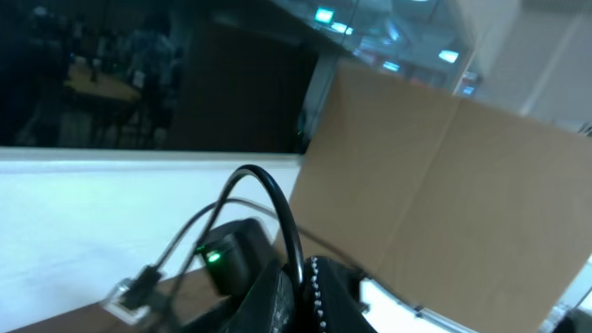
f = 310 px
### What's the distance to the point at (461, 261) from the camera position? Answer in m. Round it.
approx. 0.84 meters

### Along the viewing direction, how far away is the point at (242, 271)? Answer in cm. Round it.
approx. 28 centimeters

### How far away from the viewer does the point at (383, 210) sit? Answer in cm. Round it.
approx. 96 centimeters

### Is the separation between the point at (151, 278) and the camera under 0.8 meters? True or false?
true

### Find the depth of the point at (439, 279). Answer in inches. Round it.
approx. 35 inches

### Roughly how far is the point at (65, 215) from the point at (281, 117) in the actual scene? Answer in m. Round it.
approx. 0.66 meters

